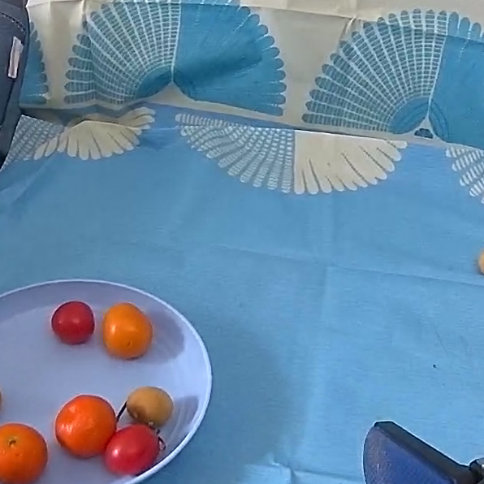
Q1. With a single light equally far from each, which of the plate @ 5,339 or the red cherry tomato @ 131,452 would shade a tinier patch of the surface behind it?
A1. the red cherry tomato

Q2. Suppose the robot wants the red cherry tomato @ 131,452 dead centre in its view. Should it rotate the camera right or left?
A2. left

